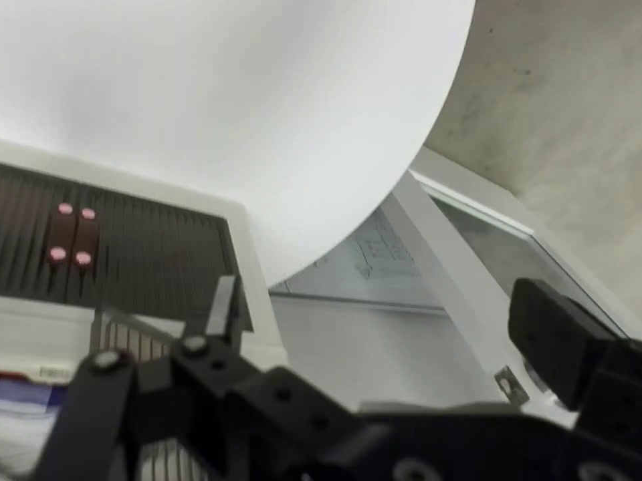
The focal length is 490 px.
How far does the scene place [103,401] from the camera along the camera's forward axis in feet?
0.30

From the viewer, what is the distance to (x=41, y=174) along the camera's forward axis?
488 mm

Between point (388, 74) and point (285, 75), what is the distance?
0.462ft

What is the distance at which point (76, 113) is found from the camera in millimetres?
521

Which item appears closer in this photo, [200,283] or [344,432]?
[344,432]

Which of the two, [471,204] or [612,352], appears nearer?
[612,352]

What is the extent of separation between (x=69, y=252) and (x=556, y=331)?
40.8cm

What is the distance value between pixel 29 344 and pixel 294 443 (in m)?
0.34

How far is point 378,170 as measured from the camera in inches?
28.51

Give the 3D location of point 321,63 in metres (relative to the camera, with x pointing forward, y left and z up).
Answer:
(0.600, 0.000, 0.216)

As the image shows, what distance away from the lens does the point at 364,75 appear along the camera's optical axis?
0.63 metres

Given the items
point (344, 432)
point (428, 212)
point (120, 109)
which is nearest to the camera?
point (344, 432)

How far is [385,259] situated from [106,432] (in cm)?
105.6

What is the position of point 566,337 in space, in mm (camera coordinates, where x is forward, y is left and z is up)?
(137, -65, -26)

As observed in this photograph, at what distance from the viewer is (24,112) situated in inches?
19.71

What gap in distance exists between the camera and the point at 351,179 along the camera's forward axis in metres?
0.71

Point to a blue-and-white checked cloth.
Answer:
(17,394)

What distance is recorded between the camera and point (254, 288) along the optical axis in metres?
0.52
